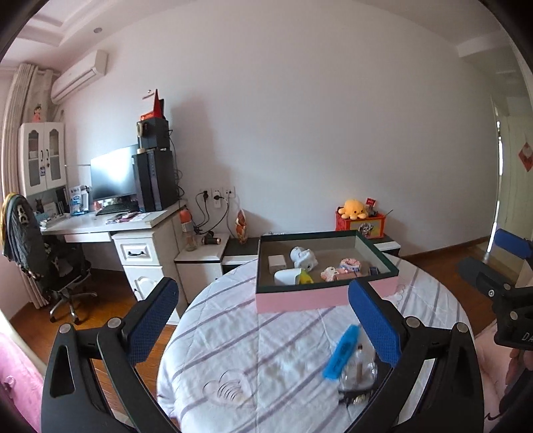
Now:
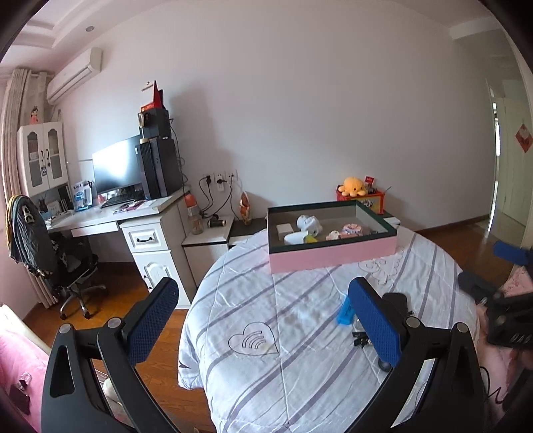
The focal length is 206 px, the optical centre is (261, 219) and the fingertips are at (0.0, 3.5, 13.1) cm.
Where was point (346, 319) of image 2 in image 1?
[334, 374]
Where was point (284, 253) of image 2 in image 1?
[273, 293]
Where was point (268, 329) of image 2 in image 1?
[247, 379]
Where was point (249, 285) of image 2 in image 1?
[232, 326]
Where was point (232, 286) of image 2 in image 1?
[214, 326]
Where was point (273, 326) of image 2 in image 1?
[253, 377]
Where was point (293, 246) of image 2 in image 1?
[283, 287]
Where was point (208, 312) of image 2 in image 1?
[185, 352]
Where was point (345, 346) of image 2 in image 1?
[329, 404]
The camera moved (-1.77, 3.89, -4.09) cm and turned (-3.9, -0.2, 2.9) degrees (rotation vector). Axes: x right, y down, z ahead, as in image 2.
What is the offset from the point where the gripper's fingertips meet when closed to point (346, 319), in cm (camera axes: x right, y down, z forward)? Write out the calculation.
Same point in image 1: (334, 374)
Lens distortion: too large to triangulate
Depth ≈ 24.9 cm
Right of the camera ≈ 12.1 cm
Down from the camera ≈ 14.3 cm
From the fingertips = (right, down, depth) − fingertips = (12.1, 14.3, 24.9) − (0.0, 3.5, 13.1) = (12.1, 10.8, 11.8) cm
Would the fingertips close on that exact spot? no
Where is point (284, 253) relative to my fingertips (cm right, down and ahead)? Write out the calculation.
Same point in image 1: (273, 293)
Lens distortion: too large to triangulate
Depth ≈ 38.3 cm
Right of the camera = (x − centre x) × depth / focal length = (284 − 261) × 38.3 / 206 = 4.3 cm
Down from the camera = (y − centre y) × depth / focal length = (253 − 219) × 38.3 / 206 = 6.3 cm
From the fingertips = (right, down, depth) − fingertips = (4.3, 6.3, 38.3) − (0.0, 3.5, 13.1) = (4.3, 2.8, 25.2) cm
Would the fingertips close on that exact spot? no
